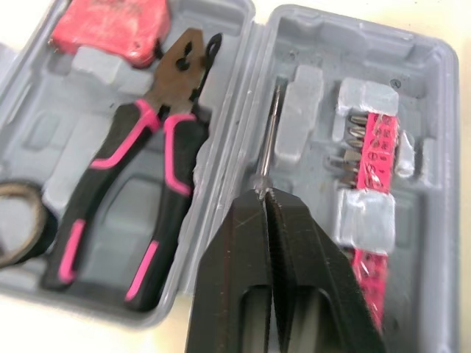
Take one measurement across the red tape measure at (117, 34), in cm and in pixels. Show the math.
Actual span ≈ 6.7 cm
Edge pixels: (51, 34), (166, 34)
Apparent span = 166 - 51 = 115 px
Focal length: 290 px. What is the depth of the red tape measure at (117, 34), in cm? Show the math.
Distance from the camera = focal length · actual span / apparent span = 290 · 6.7 / 115 = 16.9 cm
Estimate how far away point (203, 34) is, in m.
0.18
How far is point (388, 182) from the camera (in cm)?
15.3
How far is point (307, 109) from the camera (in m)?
0.17
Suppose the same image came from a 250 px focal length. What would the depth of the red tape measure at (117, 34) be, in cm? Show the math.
Distance from the camera = focal length · actual span / apparent span = 250 · 6.7 / 115 = 14.6 cm
